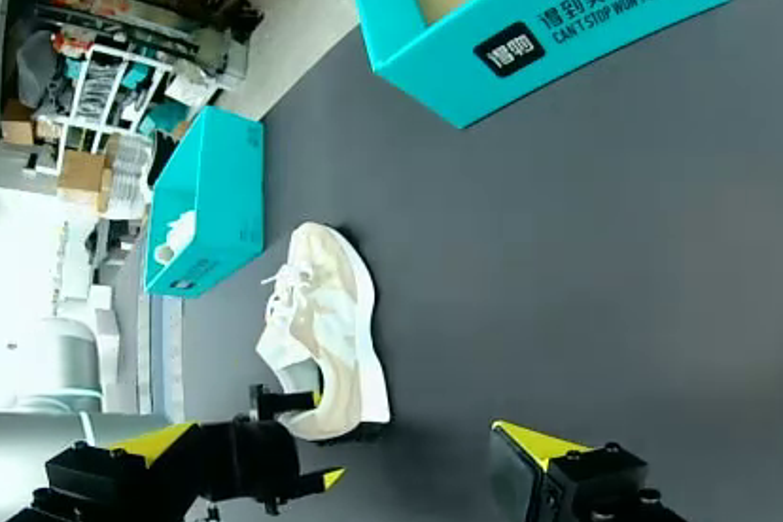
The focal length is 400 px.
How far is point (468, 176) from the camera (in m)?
0.405
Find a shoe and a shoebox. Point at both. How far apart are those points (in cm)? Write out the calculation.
Shoe: pixel (331, 318), depth ≈ 45.0 cm
Shoebox: pixel (530, 29), depth ≈ 26.6 cm
Difference across the image ≈ 31.5 cm
Depth difference = 45.0 − 26.6 = 18.4 cm
Straight-line distance = √(difference across the image² + depth difference²) = √(31.5² + 18.4²) = 36.5 cm
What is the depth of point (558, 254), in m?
0.322
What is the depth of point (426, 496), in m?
0.392
